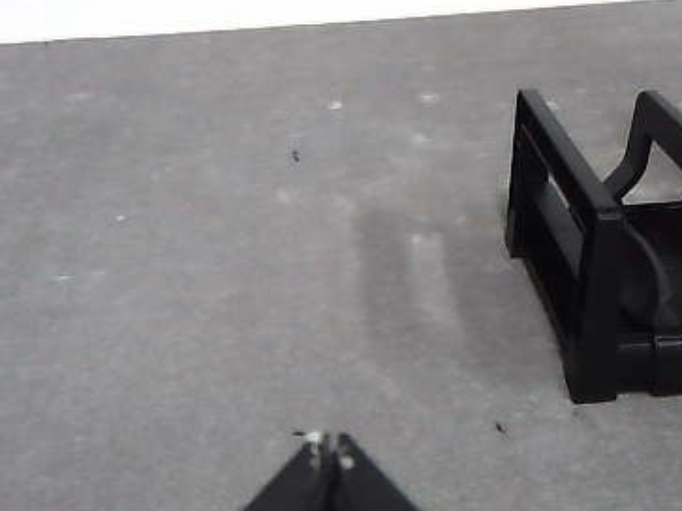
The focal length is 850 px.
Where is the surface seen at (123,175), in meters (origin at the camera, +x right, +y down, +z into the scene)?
(-0.130, -0.048, 0.511)

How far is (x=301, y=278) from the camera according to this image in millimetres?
401

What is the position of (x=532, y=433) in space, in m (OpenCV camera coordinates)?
(0.069, 0.064, 0.304)

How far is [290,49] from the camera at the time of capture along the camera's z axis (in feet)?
2.34

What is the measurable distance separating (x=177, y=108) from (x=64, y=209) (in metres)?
0.16

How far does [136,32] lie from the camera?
0.78 meters

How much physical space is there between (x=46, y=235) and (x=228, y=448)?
0.20 metres

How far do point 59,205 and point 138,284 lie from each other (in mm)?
107

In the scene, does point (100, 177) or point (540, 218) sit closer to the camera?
point (540, 218)

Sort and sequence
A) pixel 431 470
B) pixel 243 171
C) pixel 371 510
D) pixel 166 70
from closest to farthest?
pixel 371 510 < pixel 431 470 < pixel 243 171 < pixel 166 70

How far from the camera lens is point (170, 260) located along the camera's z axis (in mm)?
421

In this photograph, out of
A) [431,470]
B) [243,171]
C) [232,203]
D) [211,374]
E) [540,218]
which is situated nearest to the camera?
[431,470]

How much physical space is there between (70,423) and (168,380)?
41mm

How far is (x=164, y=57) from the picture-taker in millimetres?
709

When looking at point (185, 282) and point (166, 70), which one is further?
point (166, 70)

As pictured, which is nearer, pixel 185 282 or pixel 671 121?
pixel 671 121

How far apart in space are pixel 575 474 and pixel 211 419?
132mm

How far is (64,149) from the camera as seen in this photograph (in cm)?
55.0

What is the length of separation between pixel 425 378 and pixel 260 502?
234 millimetres

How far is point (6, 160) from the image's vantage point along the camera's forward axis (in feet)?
1.77

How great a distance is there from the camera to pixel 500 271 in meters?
0.40

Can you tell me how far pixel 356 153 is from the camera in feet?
1.72

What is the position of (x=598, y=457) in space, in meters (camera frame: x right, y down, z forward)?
(0.088, 0.070, 0.293)
